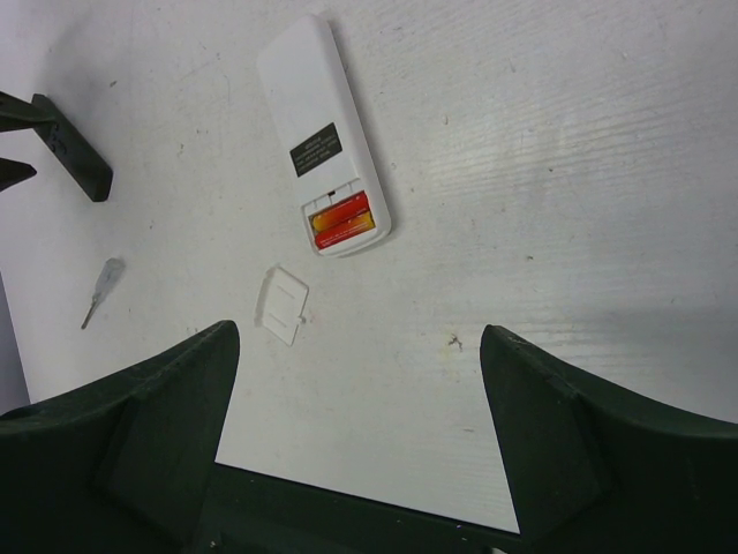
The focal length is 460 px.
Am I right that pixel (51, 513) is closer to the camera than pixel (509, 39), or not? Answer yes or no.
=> Yes.
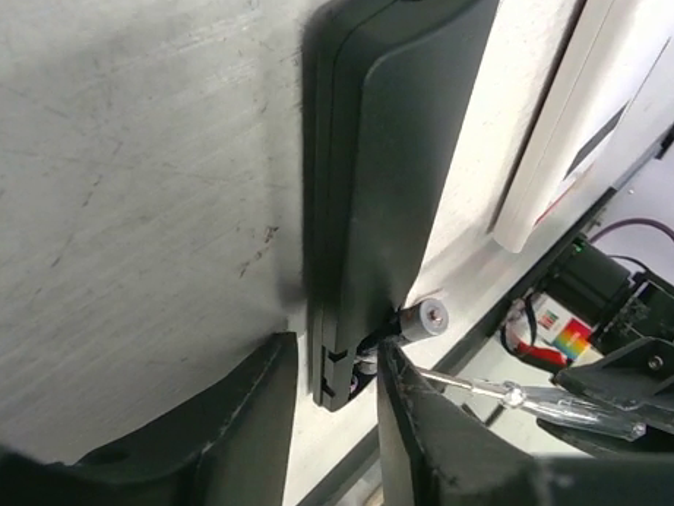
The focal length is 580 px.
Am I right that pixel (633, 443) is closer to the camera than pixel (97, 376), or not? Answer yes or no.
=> No.
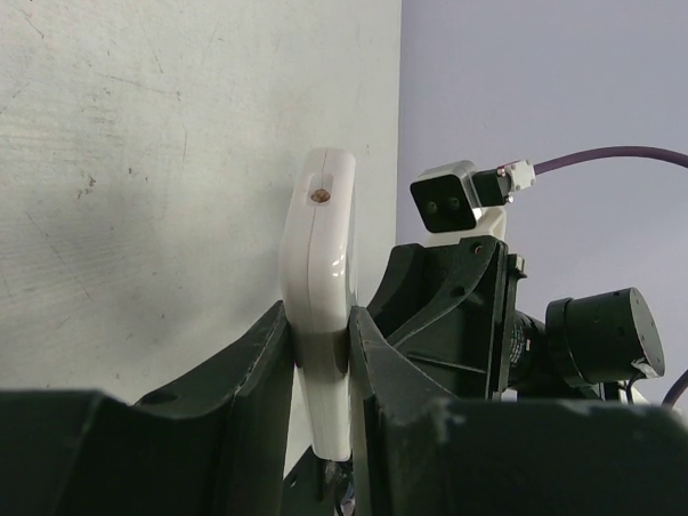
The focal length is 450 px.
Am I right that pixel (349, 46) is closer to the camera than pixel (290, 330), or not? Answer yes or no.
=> No.
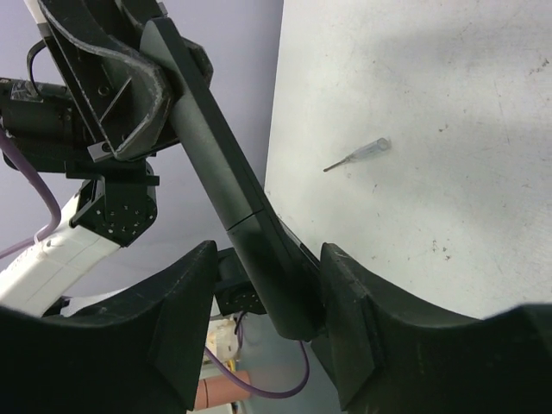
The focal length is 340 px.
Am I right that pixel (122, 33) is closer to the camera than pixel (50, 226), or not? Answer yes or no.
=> Yes.
